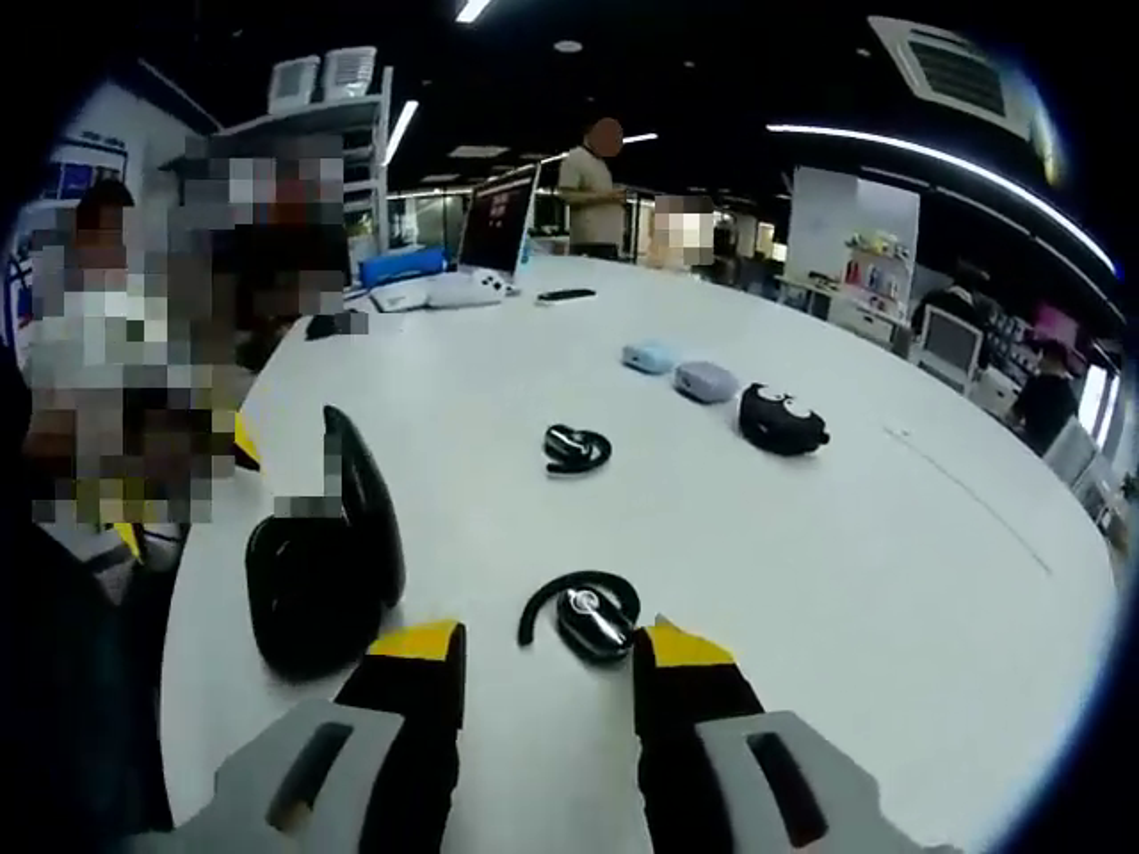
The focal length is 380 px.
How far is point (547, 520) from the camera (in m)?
0.18
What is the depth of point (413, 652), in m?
0.08
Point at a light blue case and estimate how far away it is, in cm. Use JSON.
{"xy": [646, 356], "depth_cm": 33.9}
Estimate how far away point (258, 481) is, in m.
0.20
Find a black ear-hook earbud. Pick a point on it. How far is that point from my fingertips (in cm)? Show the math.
Where the fingertips would meet: pixel (587, 603), depth ≈ 12.8 cm
Black ear-hook earbud: pixel (575, 452), depth ≈ 21.6 cm
Ahead = object depth - fingertip depth = 21.6 - 12.8 = 8.8 cm
Right of the fingertips ≈ 0.0 cm
Down from the fingertips ≈ -5.4 cm
Distance = √(ahead² + right² + down²) = √(8.8² + 0.0² + (-5.4)²) = 10.3 cm
